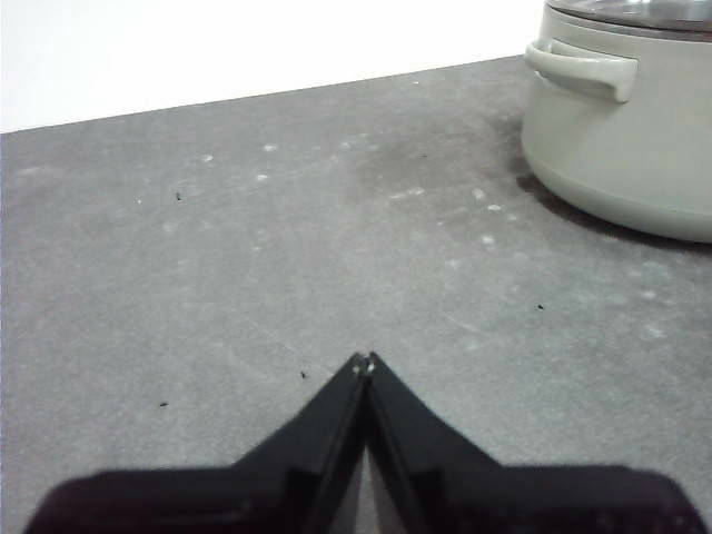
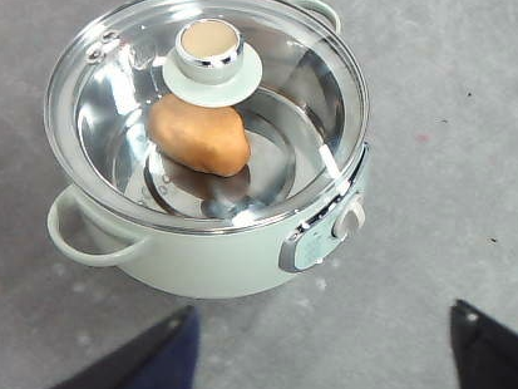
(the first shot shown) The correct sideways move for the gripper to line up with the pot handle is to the right.
